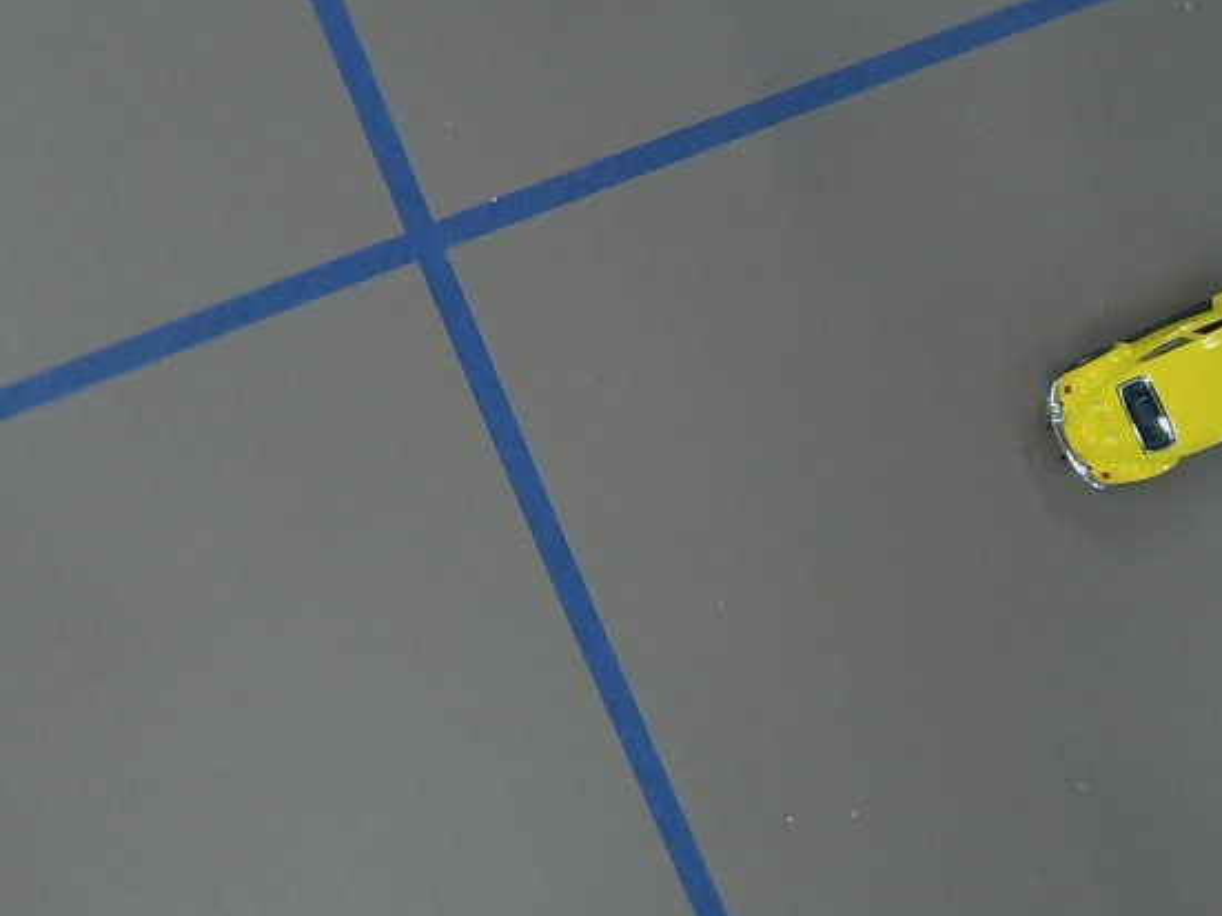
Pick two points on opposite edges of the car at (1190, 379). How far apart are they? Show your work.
Real size ≈ 4.7 cm
Edge pixels: (1162, 322), (1219, 439)
Size in the image = √((1219 − 1162)² + (439 − 322)²) = 130 px
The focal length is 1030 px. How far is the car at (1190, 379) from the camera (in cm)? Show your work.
Depth = focal length × real size / size in the image = 1030 × 4.7 / 130 = 37.2 cm
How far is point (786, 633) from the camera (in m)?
0.363
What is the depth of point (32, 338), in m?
0.334
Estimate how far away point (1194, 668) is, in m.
0.379
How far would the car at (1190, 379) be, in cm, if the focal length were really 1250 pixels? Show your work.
Depth = focal length × real size / size in the image = 1250 × 4.7 / 130 = 45.2 cm
